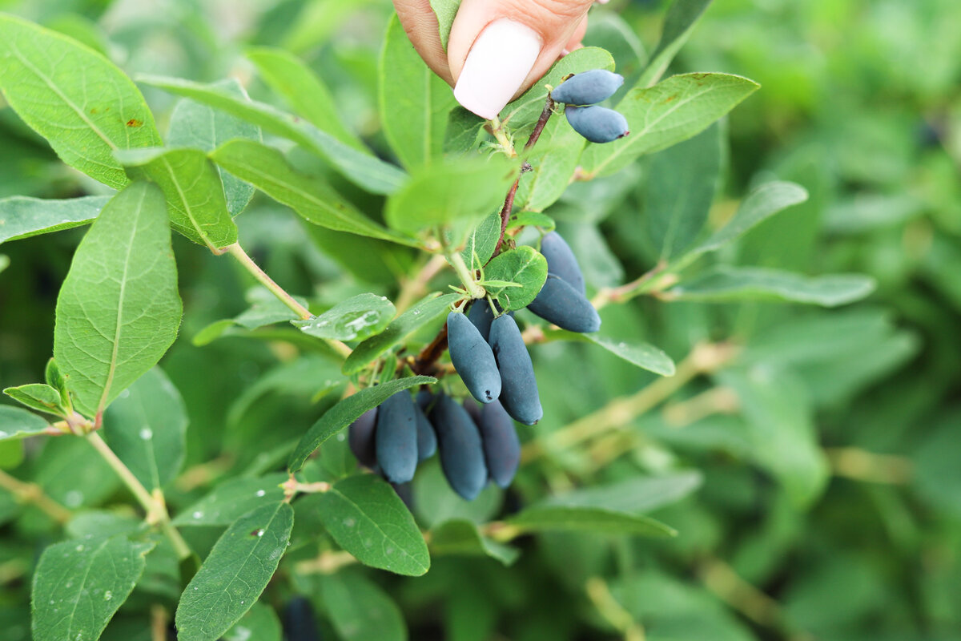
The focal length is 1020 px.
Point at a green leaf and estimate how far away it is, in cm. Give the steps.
Pixel: (293, 131)
Edge pixels: (139, 76), (403, 182)
Apparent span = √((403 - 139)² + (182 - 76)²) = 284 px
Actual span ≈ 4.2 cm
Depth = focal length · actual span / apparent span = 1020 · 4.2 / 284 = 15.1 cm
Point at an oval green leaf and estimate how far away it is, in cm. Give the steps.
Pixel: (117, 300)
Edge pixels: (90, 415), (146, 183)
Apparent span = √((146 - 90)² + (415 - 183)²) = 239 px
Actual span ≈ 4.2 cm
Depth = focal length · actual span / apparent span = 1020 · 4.2 / 239 = 17.9 cm
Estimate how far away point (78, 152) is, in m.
0.18
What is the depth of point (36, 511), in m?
0.26
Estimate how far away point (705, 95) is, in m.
0.19
